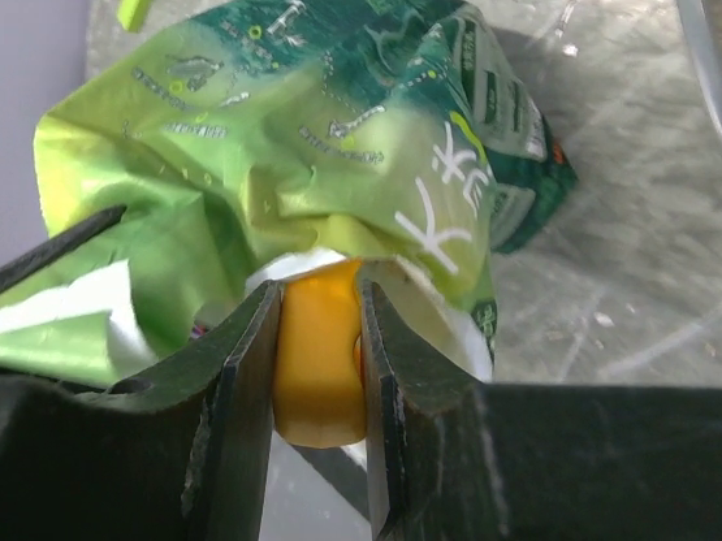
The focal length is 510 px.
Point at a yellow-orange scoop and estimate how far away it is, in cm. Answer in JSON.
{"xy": [318, 384], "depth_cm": 11.5}
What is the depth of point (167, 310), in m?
0.14
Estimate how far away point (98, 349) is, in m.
0.12
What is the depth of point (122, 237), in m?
0.15
